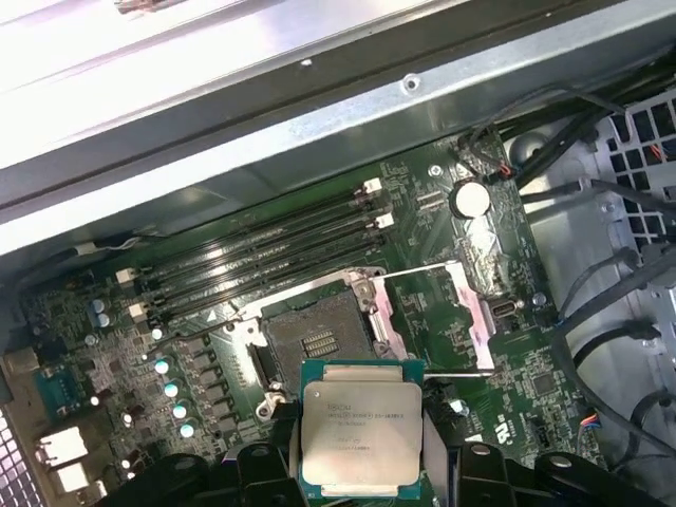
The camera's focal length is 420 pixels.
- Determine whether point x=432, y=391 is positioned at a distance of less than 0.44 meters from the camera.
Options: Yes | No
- Yes
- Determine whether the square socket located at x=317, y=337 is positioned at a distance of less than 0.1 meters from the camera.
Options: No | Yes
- No
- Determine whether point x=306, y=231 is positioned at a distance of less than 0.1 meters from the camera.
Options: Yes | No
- No
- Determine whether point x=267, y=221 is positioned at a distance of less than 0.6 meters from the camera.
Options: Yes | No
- Yes
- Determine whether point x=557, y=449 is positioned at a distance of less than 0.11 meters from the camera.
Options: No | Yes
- No
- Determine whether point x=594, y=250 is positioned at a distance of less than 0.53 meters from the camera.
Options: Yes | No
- Yes
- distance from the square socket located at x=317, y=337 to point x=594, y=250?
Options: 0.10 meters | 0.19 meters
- 0.19 meters
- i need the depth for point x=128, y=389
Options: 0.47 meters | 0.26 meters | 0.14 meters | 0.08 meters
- 0.26 meters
